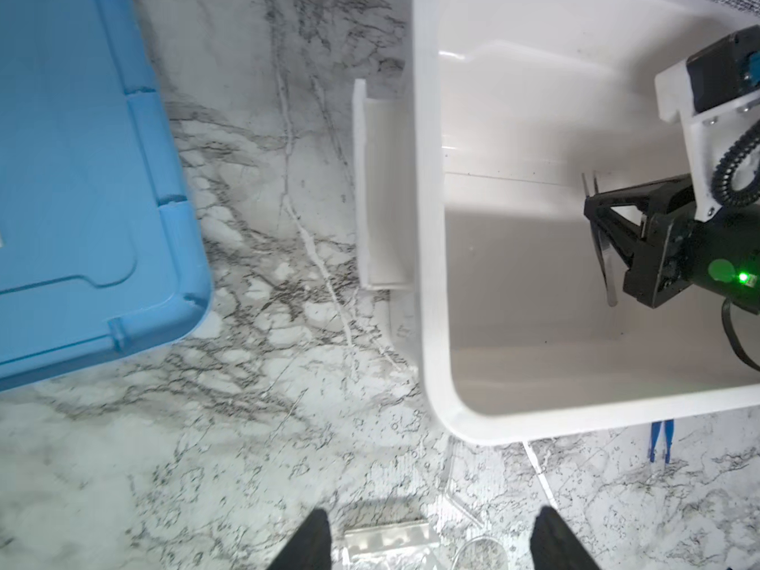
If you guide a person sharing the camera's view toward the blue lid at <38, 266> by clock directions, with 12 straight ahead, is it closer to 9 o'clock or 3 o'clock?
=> 9 o'clock
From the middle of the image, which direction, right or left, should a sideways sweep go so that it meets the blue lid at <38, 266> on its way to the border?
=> left
